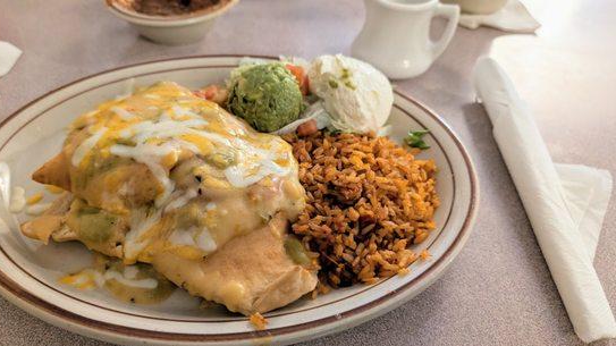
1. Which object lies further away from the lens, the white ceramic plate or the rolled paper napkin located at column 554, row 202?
the rolled paper napkin
